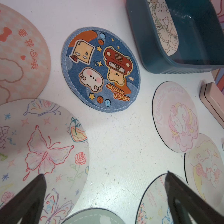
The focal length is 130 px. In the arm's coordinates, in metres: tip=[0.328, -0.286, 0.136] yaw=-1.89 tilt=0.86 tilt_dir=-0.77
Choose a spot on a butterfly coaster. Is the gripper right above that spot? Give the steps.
Butterfly coaster: at (17, 155)
Going straight down, the gripper lands at: (69, 164)
Offset right in the picture ≈ -0.071 m
Offset up in the picture ≈ 0.014 m
Picture right, in the arm's axes = (cos(yaw), sin(yaw)) = (cos(-1.89), sin(-1.89)) = (-0.314, -0.949)
Picture up, in the arm's axes = (-sin(yaw), cos(yaw)) = (0.949, -0.314)
Move = offset right × picture right + offset up × picture up = -0.071 × (-0.314, -0.949) + 0.014 × (0.949, -0.314) = (0.036, 0.063) m
Target = tip + move = (0.328, -0.286) + (0.036, 0.063) = (0.364, -0.223) m
Distance to move = √(0.036² + 0.063²) = 0.073 m
Lined up (within 0.02 m)? 0.073 ≥ 0.02, so no
